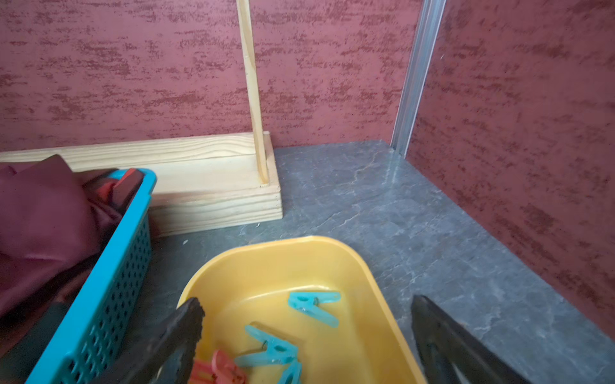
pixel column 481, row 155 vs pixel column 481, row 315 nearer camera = pixel column 481, row 315
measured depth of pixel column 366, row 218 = 13.7 inches
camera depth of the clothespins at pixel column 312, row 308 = 8.8 inches
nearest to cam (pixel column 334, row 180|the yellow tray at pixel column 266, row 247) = the yellow tray at pixel column 266, row 247
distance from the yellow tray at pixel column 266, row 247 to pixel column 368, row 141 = 18.3 inches
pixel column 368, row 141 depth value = 23.3 inches
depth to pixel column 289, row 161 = 19.8 inches
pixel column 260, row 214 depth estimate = 13.2 inches
